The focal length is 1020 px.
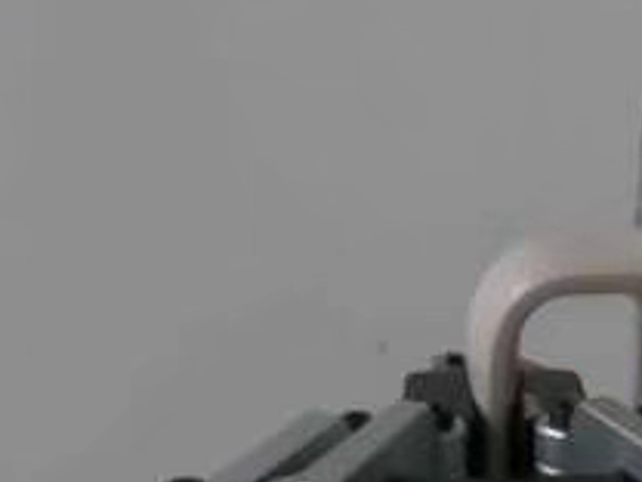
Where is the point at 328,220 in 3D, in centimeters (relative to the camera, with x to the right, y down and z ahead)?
(0.5, -1.1, 52.4)

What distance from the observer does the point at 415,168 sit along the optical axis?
1.690 ft

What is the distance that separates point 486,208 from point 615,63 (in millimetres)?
99

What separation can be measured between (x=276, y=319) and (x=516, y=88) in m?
0.172

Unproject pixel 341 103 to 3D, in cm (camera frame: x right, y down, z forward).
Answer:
(1.1, -6.9, 51.0)

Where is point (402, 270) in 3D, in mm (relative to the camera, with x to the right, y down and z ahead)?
(43, 14, 527)

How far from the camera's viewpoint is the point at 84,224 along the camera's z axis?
53.3 cm

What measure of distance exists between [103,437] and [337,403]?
0.124m

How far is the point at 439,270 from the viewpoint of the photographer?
1.724 ft

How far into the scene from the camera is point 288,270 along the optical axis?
1.741 ft

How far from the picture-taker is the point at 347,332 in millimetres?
536

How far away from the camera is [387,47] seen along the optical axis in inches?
19.79

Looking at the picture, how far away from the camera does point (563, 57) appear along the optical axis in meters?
0.498

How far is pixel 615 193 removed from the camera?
0.512 m

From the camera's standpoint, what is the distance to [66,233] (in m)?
0.535
